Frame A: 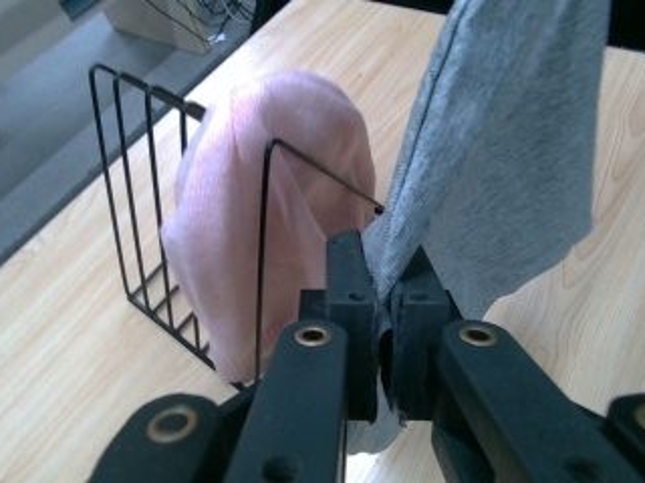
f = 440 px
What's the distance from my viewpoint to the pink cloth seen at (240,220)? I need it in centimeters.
roughly 22.0 centimetres
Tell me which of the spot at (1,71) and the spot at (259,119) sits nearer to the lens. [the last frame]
the spot at (259,119)
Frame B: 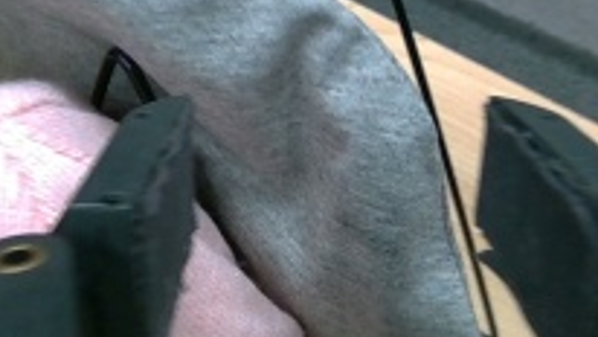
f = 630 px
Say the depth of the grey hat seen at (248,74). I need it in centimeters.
roughly 12.8 centimetres
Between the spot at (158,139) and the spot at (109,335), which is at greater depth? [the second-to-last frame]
the spot at (158,139)
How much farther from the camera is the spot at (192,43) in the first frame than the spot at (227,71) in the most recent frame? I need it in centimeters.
152.2 centimetres
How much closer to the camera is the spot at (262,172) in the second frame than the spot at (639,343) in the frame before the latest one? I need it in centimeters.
15.4 centimetres
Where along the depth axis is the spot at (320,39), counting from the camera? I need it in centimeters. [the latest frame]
roughly 12.6 centimetres
